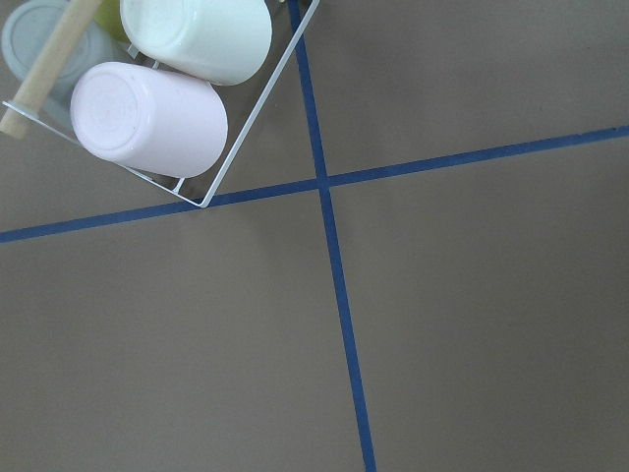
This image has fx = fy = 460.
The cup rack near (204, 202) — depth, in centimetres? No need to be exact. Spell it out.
Forty-two centimetres
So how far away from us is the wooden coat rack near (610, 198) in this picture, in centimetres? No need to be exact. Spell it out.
Not visible
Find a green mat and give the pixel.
Green mat not visible
